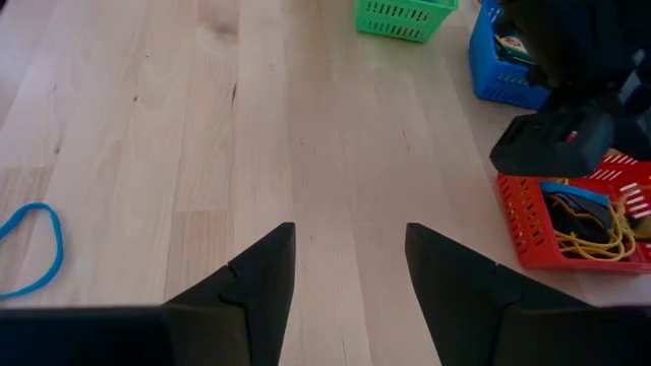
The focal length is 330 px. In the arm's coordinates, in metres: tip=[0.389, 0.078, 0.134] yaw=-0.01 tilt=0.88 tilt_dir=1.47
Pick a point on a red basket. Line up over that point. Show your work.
Red basket: at (620, 178)
Spot straight below the gripper: (314, 308)
Gap right in the image ~ 0.295 m
Gap up in the image ~ 0.122 m
Image right, in the arm's axes = (cos(yaw), sin(yaw)) = (cos(-0.01), sin(-0.01)) = (1.000, -0.010)
Image up, in the arm's axes = (-sin(yaw), cos(yaw)) = (0.010, 1.000)
Move = gap right * image right + gap up * image up = 0.295 * (1.000, -0.010) + 0.122 * (0.010, 1.000) = (0.296, 0.119) m
New position = tip + move = (0.389, 0.078) + (0.296, 0.119) = (0.685, 0.197) m
Length of the move = sqrt(0.296**2 + 0.119**2) = 0.319 m
Lined up already (within 0.02 m)? 0.319 >= 0.02, so no
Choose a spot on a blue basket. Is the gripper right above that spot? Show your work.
Blue basket: at (500, 85)
Spot straight below the gripper: (314, 308)
Gap right in the image ~ 0.187 m
Gap up in the image ~ 0.216 m
Image right, in the arm's axes = (cos(yaw), sin(yaw)) = (cos(-0.01), sin(-0.01)) = (1.000, -0.010)
Image up, in the arm's axes = (-sin(yaw), cos(yaw)) = (0.010, 1.000)
Move = gap right * image right + gap up * image up = 0.187 * (1.000, -0.010) + 0.216 * (0.010, 1.000) = (0.189, 0.214) m
New position = tip + move = (0.389, 0.078) + (0.189, 0.214) = (0.578, 0.292) m
Length of the move = sqrt(0.189**2 + 0.214**2) = 0.286 m
Lined up (within 0.02 m)? 0.286 >= 0.02, so no
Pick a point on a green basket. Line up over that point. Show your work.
Green basket: at (408, 19)
Spot straight below the gripper: (314, 308)
Gap right in the image ~ 0.096 m
Gap up in the image ~ 0.297 m
Image right, in the arm's axes = (cos(yaw), sin(yaw)) = (cos(-0.01), sin(-0.01)) = (1.000, -0.010)
Image up, in the arm's axes = (-sin(yaw), cos(yaw)) = (0.010, 1.000)
Move = gap right * image right + gap up * image up = 0.096 * (1.000, -0.010) + 0.297 * (0.010, 1.000) = (0.099, 0.296) m
New position = tip + move = (0.389, 0.078) + (0.099, 0.296) = (0.488, 0.374) m
Length of the move = sqrt(0.099**2 + 0.296**2) = 0.312 m
Lined up already (within 0.02 m)? 0.312 >= 0.02, so no
